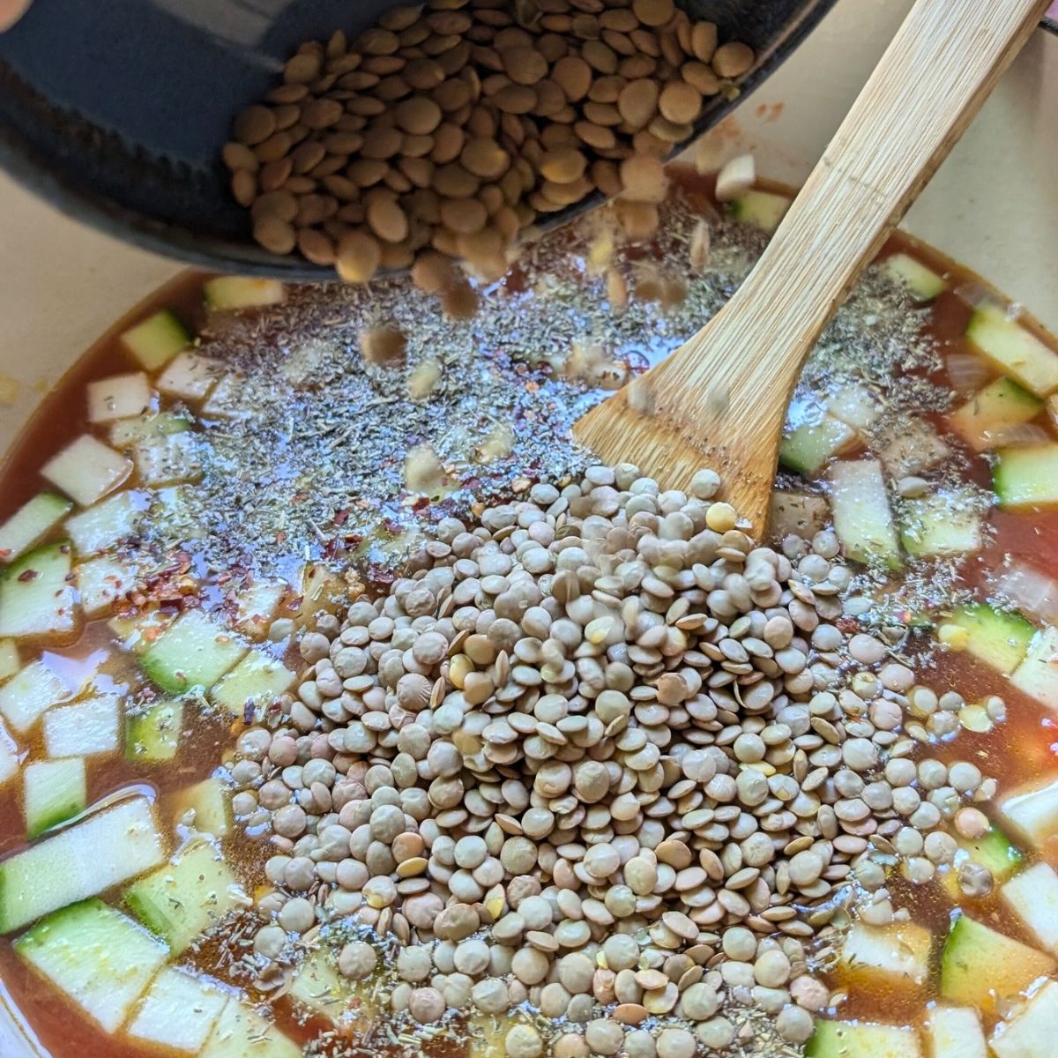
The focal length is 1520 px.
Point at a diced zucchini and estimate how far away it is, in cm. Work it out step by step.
Location: (94, 958)
Edges: (31, 929), (147, 984)
Span in the image = √((147 − 31)² + (984 − 929)²) = 128 px
True span ≈ 2.0 cm
Depth = focal length × true span / span in the image = 1520 × 2.0 / 128 = 23.8 cm
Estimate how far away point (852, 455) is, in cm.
27.6
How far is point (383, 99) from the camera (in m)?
0.231
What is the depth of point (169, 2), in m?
0.213
